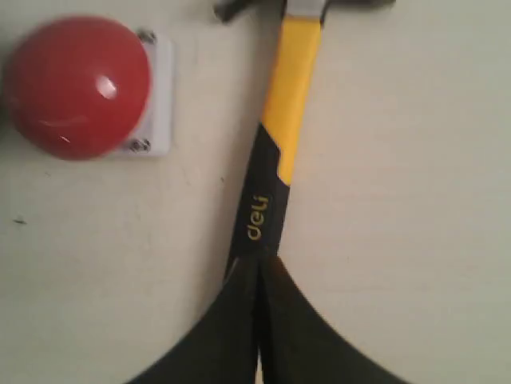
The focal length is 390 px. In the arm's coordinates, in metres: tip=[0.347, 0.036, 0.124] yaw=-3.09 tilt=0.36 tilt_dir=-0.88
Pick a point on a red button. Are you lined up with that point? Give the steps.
Red button: at (77, 87)
Spot straight below the gripper: (301, 212)
Offset right in the picture: about -0.124 m
Offset up in the picture: about 0.076 m
Picture right, in the arm's axes = (cos(yaw), sin(yaw)) = (cos(-3.09), sin(-3.09)) = (-0.999, -0.052)
Picture up, in the arm's axes = (-sin(yaw), cos(yaw)) = (0.052, -0.999)
Move = offset right * picture right + offset up * picture up = -0.124 * (-0.999, -0.052) + 0.076 * (0.052, -0.999) = (0.128, -0.069) m
Goal = tip + move = (0.347, 0.036) + (0.128, -0.069) = (0.475, -0.033) m
Length of the move = sqrt(0.128^2 + (-0.069)^2) = 0.145 m
Lined up (within 0.02 m)? 0.145 >= 0.02, so no
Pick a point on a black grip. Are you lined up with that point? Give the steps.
Black grip: at (260, 217)
Spot straight below the gripper: (301, 212)
Offset right in the picture: about -0.023 m
Offset up in the picture: about 0.000 m
Picture right, in the arm's axes = (cos(yaw), sin(yaw)) = (cos(-3.09), sin(-3.09)) = (-0.999, -0.052)
Picture up, in the arm's axes = (-sin(yaw), cos(yaw)) = (0.052, -0.999)
Move = offset right * picture right + offset up * picture up = -0.023 * (-0.999, -0.052) + 0.000 * (0.052, -0.999) = (0.023, 0.001) m
Goal = tip + move = (0.347, 0.036) + (0.023, 0.001) = (0.370, 0.037) m
Length of the move = sqrt(0.023^2 + 0.001^2) = 0.023 m
Lined up (within 0.02 m)? 0.023 >= 0.02, so no
